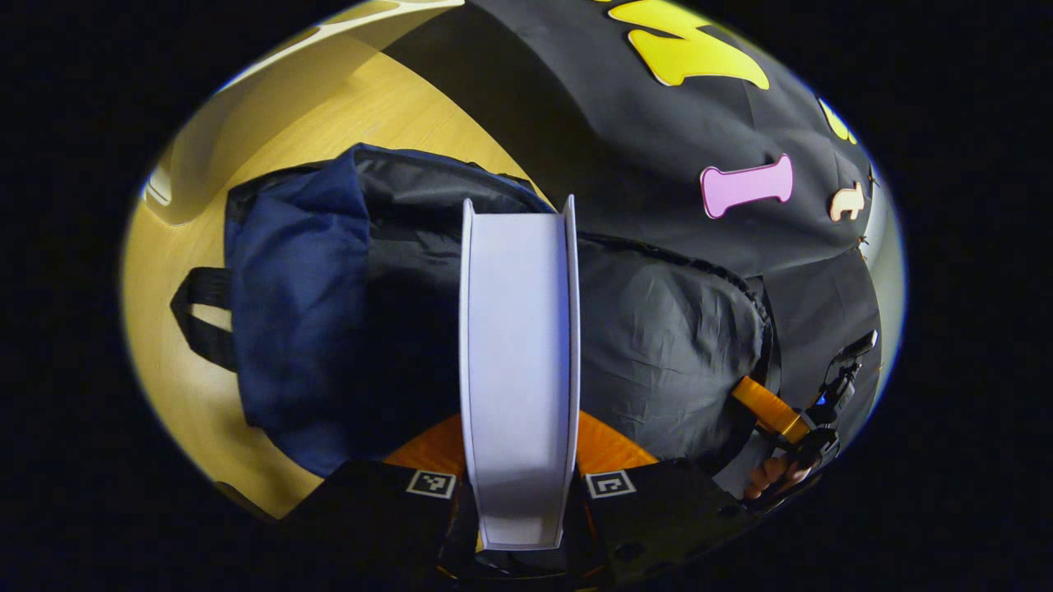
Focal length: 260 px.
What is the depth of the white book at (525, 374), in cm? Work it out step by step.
Actual span ≈ 4.2 cm
Edges: (460, 374), (580, 374)
Span in the image = 580 − 460 = 120 px
Depth = focal length × actual span / span in the image = 260 × 4.2 / 120 = 9.1 cm
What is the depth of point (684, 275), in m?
0.155
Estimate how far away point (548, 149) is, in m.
0.395
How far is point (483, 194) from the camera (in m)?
0.175
